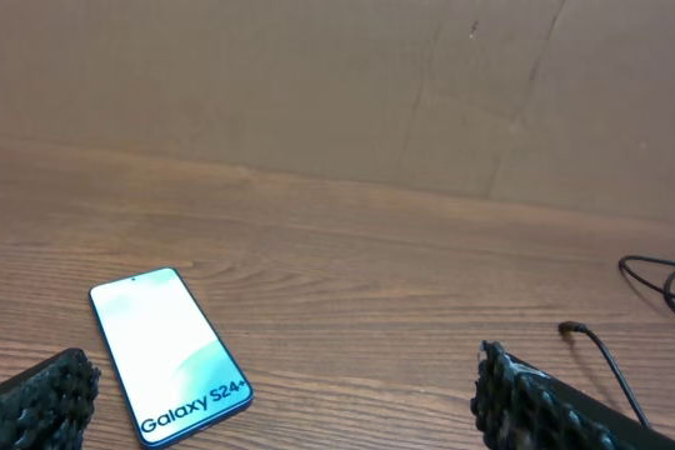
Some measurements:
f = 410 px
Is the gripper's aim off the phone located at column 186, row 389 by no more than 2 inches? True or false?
False.
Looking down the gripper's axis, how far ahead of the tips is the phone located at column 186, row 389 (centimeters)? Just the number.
12.1
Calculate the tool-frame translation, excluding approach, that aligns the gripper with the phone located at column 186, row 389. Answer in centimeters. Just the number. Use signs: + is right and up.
(-6.7, -14.2)
